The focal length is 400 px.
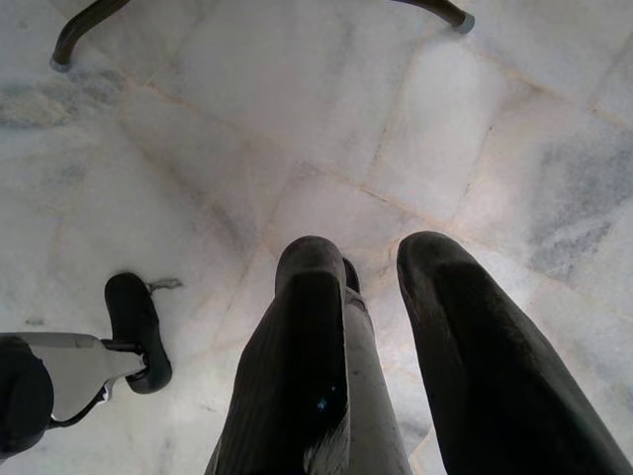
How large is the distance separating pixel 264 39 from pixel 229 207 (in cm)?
27.1

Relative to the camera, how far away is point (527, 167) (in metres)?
0.617

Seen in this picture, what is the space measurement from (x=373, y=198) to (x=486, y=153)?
18.8 cm

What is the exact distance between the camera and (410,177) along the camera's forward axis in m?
0.625

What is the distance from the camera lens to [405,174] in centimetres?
62.5

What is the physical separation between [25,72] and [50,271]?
12.87 inches

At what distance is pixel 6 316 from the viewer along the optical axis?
66.5 centimetres

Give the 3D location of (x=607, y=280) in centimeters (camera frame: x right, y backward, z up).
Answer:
(45.5, -61.9, -7.5)

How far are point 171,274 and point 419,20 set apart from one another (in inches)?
22.12

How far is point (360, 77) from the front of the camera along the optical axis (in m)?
0.622

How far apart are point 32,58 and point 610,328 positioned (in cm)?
102.1

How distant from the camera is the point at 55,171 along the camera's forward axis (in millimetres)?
649

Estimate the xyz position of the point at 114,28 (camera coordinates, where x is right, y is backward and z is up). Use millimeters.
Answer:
(-325, -633, 328)

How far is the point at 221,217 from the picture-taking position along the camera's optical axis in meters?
0.641

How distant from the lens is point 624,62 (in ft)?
1.974

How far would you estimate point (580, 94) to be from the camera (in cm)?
60.7

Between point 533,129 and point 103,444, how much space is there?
0.873 metres

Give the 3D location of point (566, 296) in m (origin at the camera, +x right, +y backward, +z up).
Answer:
(0.393, -0.624, -0.100)
